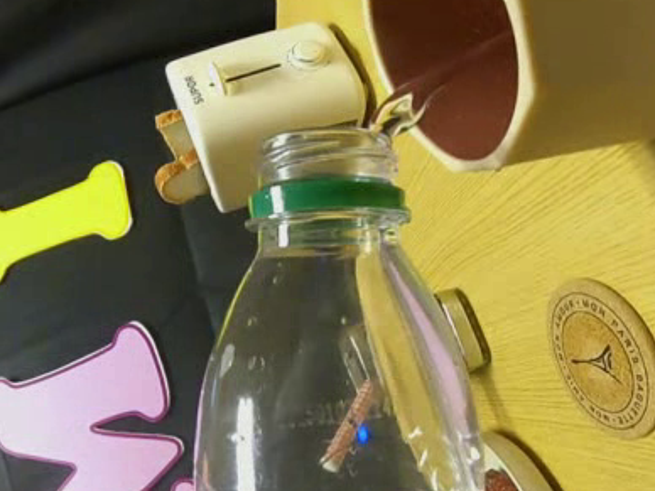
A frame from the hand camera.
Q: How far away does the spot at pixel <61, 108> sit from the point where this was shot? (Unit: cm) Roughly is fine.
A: 97 centimetres
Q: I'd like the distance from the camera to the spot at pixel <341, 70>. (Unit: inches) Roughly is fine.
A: 19 inches
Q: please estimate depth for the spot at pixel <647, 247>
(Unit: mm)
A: 243 millimetres
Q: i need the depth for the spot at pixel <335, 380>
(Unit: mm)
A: 92 millimetres
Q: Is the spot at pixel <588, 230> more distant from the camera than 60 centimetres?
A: no
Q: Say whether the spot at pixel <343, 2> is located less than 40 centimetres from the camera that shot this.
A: no
